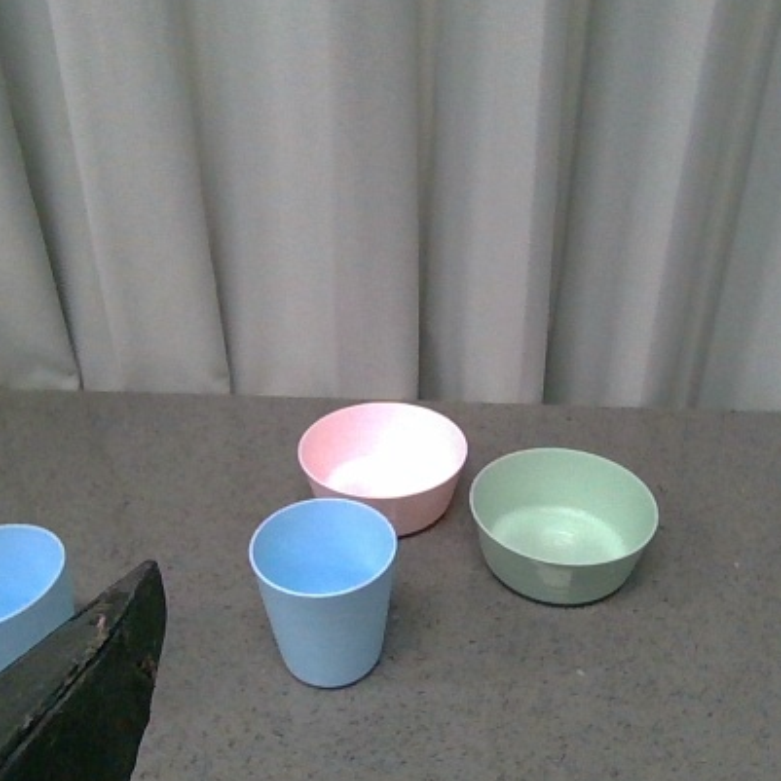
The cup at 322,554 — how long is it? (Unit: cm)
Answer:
10.1
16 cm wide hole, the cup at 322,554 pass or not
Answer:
Yes.
